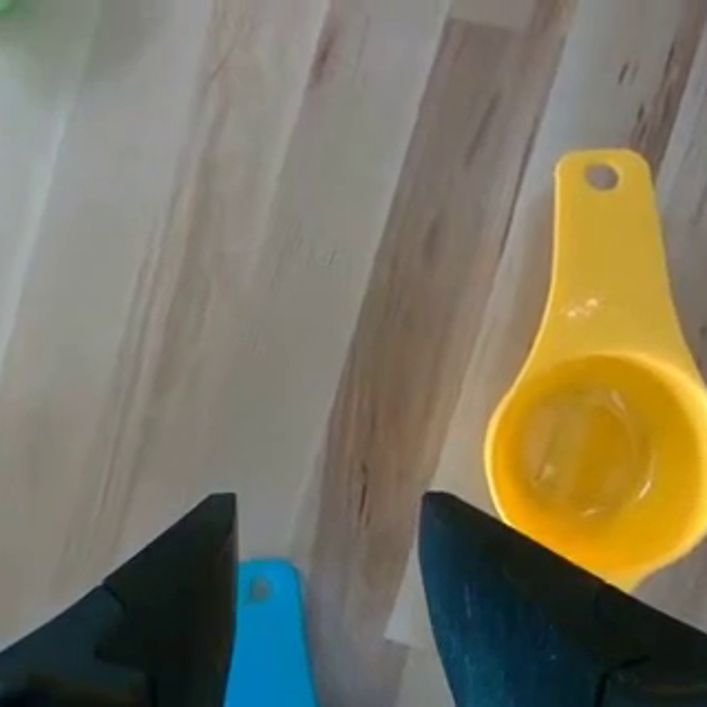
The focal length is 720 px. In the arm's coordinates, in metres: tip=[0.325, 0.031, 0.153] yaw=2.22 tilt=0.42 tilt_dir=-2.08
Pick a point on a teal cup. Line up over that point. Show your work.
Teal cup: at (268, 686)
Going straight down, the gripper lands at: (378, 470)
Error right in the picture ≈ -0.038 m
Error up in the picture ≈ -0.077 m
Picture right, in the arm's axes = (cos(yaw), sin(yaw)) = (cos(2.22), sin(2.22)) = (-0.605, 0.797)
Picture up, in the arm's axes = (-sin(yaw), cos(yaw)) = (-0.797, -0.605)
Move = error right × picture right + error up × picture up = -0.038 × (-0.605, 0.797) + (-0.077) × (-0.797, -0.605) = (0.084, 0.016) m
Goal = tip + move = (0.325, 0.031) + (0.084, 0.016) = (0.409, 0.047) m
Distance to move = √(0.084² + 0.016²) = 0.086 m
Lined up to begin with (within 0.02 m)? 0.086 ≥ 0.02, so no
